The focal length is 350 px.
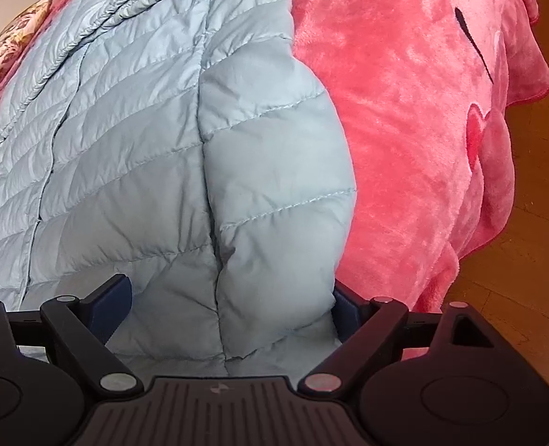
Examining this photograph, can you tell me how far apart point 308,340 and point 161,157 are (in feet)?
0.35

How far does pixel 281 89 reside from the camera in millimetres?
142

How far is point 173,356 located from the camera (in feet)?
0.42

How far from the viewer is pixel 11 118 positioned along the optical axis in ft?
1.12

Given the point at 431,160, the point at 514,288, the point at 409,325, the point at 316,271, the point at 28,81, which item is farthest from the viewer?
the point at 514,288

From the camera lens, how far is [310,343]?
12.0 centimetres

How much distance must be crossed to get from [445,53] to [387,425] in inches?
7.44

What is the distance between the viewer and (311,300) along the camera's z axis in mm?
121

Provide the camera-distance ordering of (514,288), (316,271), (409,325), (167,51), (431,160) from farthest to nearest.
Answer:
(514,288) > (167,51) > (431,160) > (316,271) > (409,325)

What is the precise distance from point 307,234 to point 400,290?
0.173 ft

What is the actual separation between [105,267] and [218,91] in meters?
0.10

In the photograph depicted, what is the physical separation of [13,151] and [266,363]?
1.151 ft

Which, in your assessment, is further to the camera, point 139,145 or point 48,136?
point 48,136

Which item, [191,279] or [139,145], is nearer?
[191,279]

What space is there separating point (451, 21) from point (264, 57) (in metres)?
0.12

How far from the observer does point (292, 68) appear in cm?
14.5

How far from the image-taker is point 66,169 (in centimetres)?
20.7

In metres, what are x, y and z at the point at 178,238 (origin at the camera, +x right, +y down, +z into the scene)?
(-0.040, 0.006, 0.142)

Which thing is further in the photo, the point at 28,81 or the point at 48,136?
the point at 28,81

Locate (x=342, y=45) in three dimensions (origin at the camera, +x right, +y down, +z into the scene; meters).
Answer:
(0.037, -0.089, 0.160)

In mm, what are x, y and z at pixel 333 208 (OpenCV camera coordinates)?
(22, -5, 127)

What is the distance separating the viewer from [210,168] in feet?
0.47

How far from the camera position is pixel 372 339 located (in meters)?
0.08
